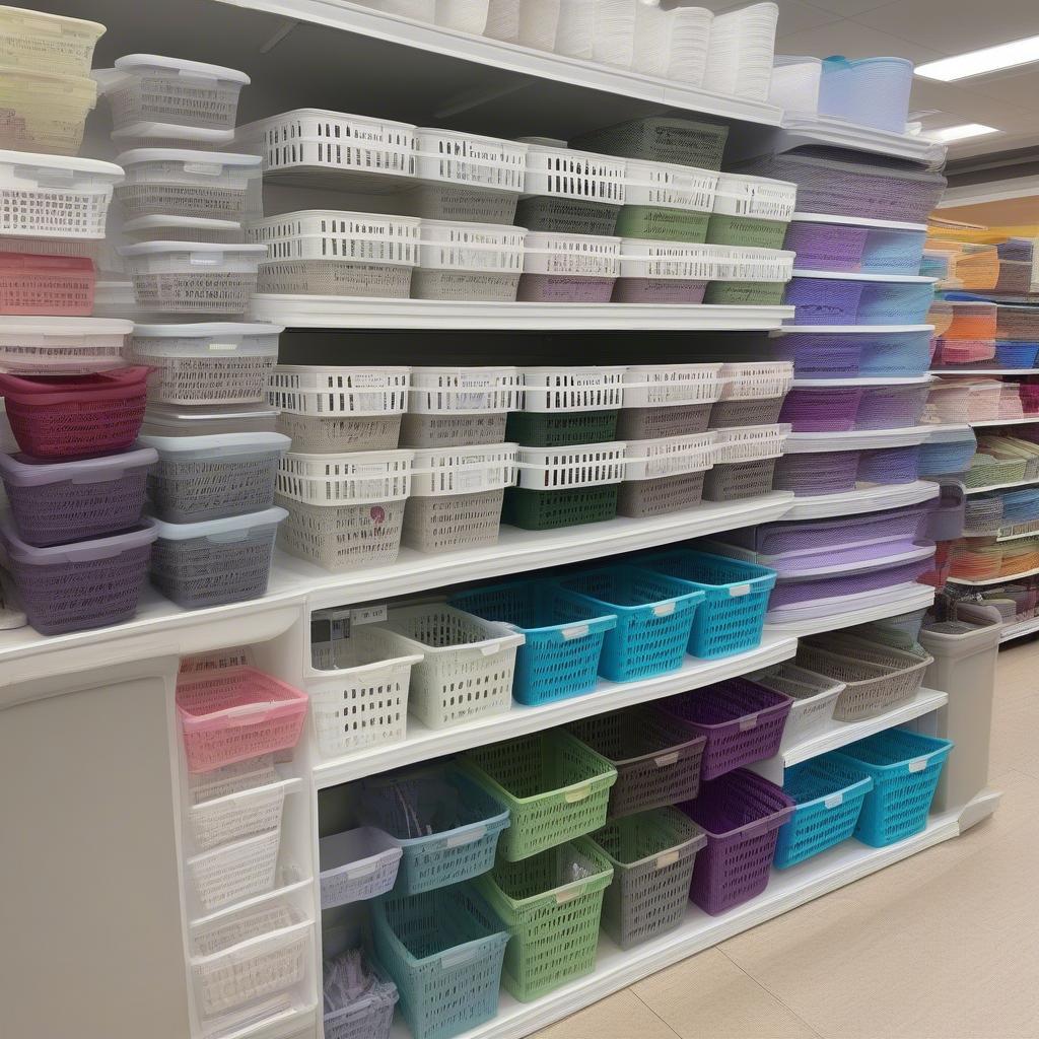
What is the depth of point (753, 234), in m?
2.32
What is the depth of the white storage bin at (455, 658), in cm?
190.7
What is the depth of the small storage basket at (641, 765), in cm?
230.3
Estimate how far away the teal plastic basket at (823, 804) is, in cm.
268.8
